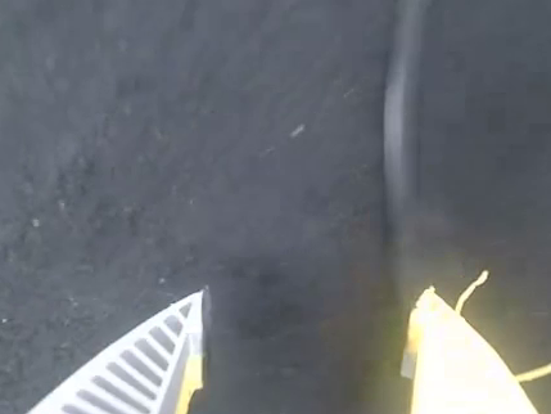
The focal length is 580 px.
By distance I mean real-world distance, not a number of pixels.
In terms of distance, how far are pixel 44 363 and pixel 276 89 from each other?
0.089 metres

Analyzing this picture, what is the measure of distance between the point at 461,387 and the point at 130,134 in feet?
0.301

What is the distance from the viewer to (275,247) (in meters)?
0.150

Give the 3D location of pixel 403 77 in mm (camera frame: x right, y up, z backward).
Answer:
(33, 33, -151)

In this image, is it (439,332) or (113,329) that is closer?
(439,332)

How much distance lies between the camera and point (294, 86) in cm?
14.5

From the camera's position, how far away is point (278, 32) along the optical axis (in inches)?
5.61

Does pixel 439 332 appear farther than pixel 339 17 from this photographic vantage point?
No

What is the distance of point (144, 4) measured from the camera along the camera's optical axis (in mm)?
135

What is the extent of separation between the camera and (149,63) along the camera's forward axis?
0.137 m

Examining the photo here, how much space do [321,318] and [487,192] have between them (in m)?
0.057

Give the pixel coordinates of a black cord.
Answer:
[402, 108]

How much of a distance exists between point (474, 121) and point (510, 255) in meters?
0.039

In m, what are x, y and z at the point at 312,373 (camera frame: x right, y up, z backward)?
(0.010, -0.045, -0.157)

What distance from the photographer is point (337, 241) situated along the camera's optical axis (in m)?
0.153

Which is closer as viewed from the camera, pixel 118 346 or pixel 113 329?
pixel 118 346

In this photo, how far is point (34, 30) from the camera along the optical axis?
131 millimetres

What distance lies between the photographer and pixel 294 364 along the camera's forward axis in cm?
15.6
